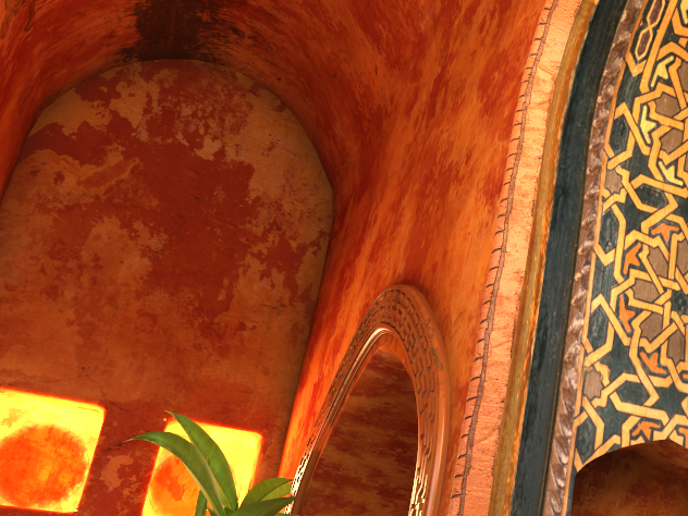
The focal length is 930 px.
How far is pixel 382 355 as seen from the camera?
474 centimetres

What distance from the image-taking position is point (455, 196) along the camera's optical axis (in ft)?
13.0

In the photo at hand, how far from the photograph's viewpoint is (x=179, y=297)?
7131 mm

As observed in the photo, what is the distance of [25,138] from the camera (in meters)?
7.22

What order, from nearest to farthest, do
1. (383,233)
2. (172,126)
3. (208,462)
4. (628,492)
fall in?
(628,492) < (383,233) < (208,462) < (172,126)

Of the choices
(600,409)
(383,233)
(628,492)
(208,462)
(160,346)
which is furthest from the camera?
(160,346)

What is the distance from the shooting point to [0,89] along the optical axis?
20.1 ft

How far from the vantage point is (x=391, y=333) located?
444cm

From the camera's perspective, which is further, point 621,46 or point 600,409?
point 621,46

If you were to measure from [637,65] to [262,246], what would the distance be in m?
4.56

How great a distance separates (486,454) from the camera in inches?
105

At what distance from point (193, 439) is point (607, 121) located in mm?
3509

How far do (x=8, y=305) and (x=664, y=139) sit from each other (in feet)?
16.2

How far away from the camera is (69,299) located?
6980 millimetres

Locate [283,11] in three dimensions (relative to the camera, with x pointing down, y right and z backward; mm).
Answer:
(-1638, -388, -6799)

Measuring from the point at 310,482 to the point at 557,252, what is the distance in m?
3.03

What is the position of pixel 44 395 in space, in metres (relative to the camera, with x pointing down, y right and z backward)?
(0.90, -1.82, -6.78)

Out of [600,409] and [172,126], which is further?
[172,126]

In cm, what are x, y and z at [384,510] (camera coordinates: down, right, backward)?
(149, 24, -560)

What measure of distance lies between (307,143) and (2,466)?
307cm

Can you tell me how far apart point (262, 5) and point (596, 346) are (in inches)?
184

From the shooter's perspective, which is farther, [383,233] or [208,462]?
[208,462]

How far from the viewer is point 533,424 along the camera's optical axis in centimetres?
271
